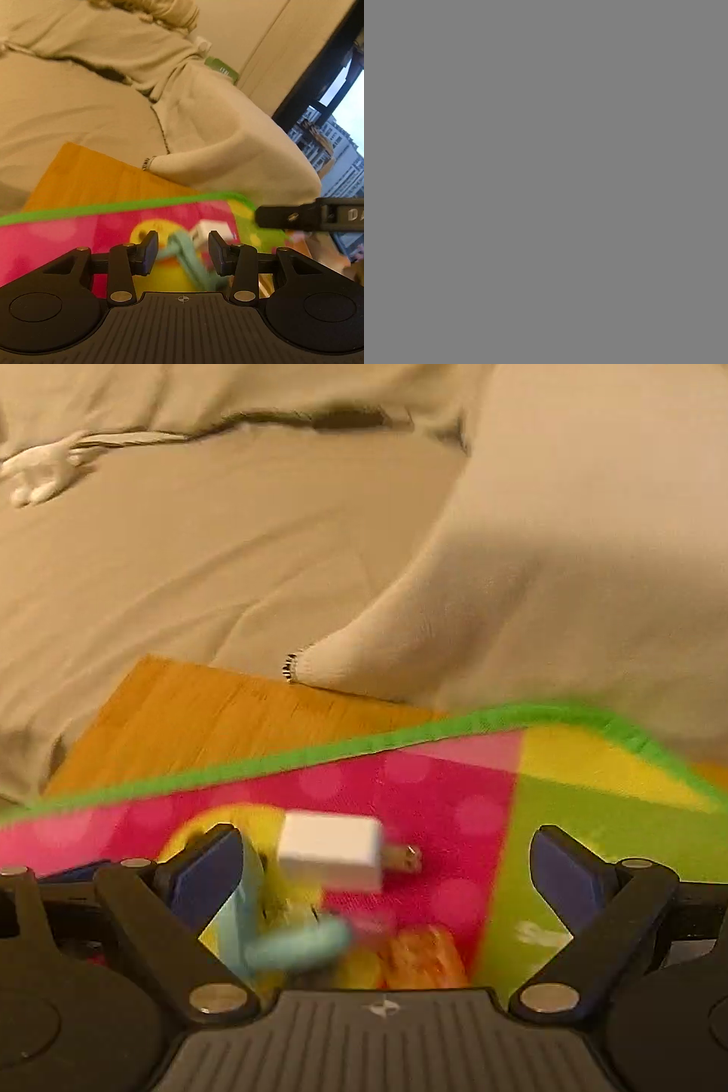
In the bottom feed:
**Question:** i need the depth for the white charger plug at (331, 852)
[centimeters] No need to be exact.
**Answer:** 21

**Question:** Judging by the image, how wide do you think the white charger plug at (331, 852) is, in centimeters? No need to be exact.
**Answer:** 3

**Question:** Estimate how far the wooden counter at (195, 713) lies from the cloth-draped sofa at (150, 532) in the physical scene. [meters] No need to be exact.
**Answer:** 0.38

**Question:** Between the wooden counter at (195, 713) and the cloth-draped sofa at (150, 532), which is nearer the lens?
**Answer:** wooden counter

